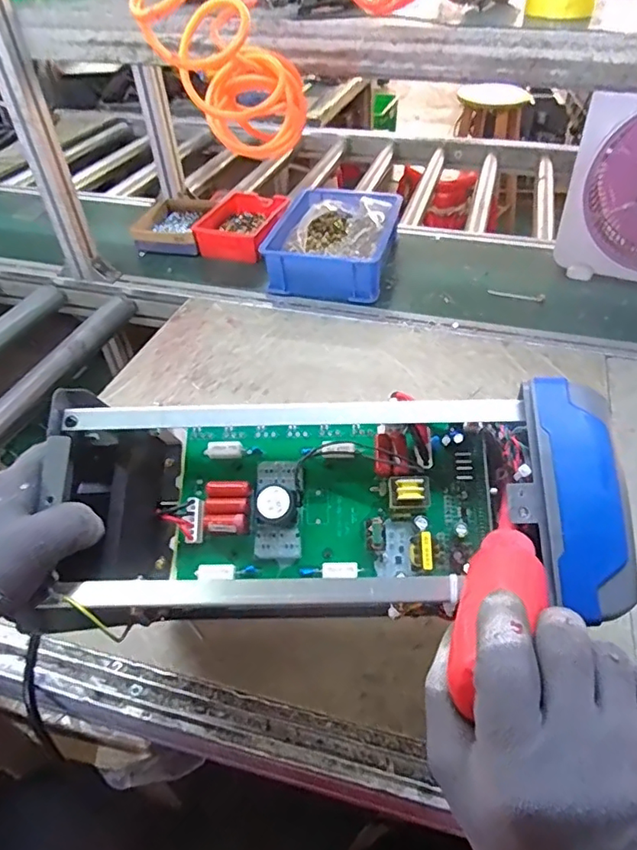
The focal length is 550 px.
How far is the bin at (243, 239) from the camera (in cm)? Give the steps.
Edges: (199, 253), (289, 200)
Real span ≈ 21.5 cm
Span in the image = √((289 − 199)² + (253 − 200)²) = 104 px
Distance from the camera = focal length × real span / span in the image = 550 × 21.5 / 104 = 113.7 cm
